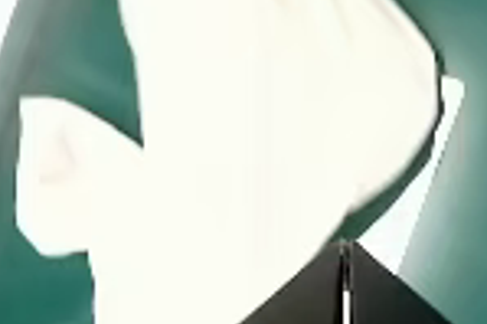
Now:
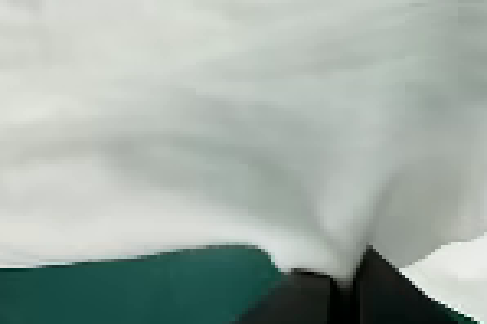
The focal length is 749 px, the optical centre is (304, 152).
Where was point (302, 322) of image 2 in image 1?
on the gripper
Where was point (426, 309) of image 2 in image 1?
on the gripper
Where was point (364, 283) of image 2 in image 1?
on the gripper
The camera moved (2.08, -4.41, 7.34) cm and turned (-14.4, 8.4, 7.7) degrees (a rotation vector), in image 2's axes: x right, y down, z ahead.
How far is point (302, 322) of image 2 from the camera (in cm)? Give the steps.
In image 1: it moves with the camera, so can't triangulate
Depth: about 12.4 cm
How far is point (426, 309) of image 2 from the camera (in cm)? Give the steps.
In image 1: it moves with the camera, so can't triangulate
Depth: about 13.1 cm
